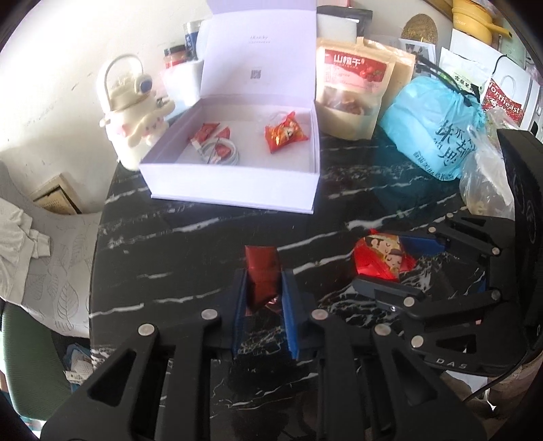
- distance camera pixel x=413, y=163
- approx. 301 mm
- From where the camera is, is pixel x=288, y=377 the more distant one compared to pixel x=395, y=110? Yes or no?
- no
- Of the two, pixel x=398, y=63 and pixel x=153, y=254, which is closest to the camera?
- pixel x=153, y=254
